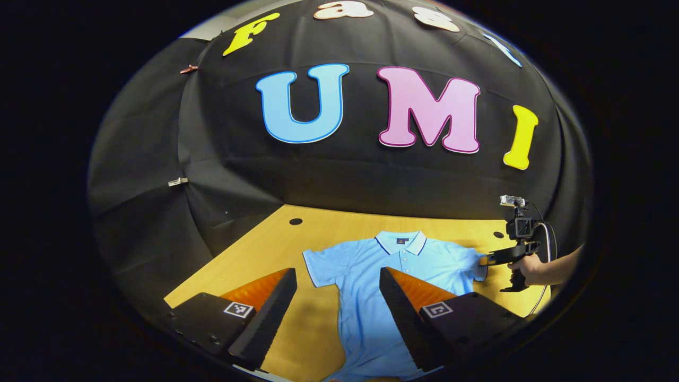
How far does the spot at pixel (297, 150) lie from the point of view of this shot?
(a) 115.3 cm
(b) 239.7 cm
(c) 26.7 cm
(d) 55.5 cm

(d) 55.5 cm

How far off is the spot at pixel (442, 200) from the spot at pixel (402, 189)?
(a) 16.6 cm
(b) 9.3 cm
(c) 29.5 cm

(a) 16.6 cm

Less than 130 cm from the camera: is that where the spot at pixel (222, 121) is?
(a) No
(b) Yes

(b) Yes

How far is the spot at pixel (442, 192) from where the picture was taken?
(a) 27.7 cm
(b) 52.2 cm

(b) 52.2 cm

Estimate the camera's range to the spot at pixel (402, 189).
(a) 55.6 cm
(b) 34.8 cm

(a) 55.6 cm

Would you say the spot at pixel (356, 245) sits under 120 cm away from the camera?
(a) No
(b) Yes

(b) Yes

